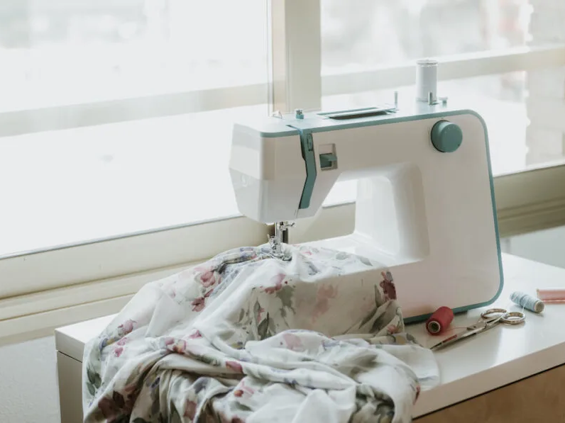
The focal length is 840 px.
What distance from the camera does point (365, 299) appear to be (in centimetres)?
124

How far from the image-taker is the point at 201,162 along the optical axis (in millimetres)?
1814

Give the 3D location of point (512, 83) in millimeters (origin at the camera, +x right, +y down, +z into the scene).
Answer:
(605, -338, 2209)

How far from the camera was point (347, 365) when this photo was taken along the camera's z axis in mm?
1075

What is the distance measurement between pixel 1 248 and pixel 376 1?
1.00 metres

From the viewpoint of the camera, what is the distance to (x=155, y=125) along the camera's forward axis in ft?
5.73

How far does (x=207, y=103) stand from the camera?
1.79 metres

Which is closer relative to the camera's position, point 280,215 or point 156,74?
point 280,215

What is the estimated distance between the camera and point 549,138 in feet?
7.52

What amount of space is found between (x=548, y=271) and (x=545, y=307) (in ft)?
0.61

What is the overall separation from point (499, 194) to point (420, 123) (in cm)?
95

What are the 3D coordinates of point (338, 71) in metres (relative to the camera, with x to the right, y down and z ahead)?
(0.13, -0.32, 1.92)

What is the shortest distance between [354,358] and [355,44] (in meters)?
1.03

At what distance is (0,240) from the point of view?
63.6 inches

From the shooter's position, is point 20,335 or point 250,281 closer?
point 250,281

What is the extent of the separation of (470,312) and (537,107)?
1.07 metres

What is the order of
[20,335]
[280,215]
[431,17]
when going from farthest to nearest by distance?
[431,17] → [20,335] → [280,215]

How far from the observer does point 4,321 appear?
1574mm

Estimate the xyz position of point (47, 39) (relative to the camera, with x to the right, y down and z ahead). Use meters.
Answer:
(-0.45, -0.33, 1.60)

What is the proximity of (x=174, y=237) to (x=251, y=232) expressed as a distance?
0.59 feet

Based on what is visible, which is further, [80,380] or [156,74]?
[156,74]

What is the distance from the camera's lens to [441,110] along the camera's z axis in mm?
1317

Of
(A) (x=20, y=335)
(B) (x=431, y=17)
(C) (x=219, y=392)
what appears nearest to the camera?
(C) (x=219, y=392)
